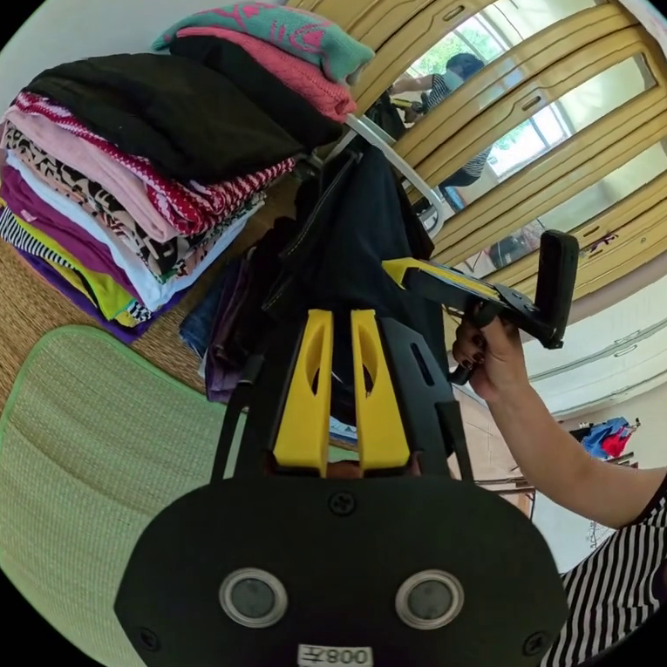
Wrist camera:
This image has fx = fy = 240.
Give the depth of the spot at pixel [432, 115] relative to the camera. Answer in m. 0.600 metres
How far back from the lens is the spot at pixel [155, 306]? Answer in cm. 26.9 centimetres
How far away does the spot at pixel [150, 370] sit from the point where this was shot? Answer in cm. 36.8 centimetres
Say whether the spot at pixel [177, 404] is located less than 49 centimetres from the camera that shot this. Yep
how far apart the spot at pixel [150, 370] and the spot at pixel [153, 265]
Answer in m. 0.258 metres
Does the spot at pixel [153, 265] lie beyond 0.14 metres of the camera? Yep
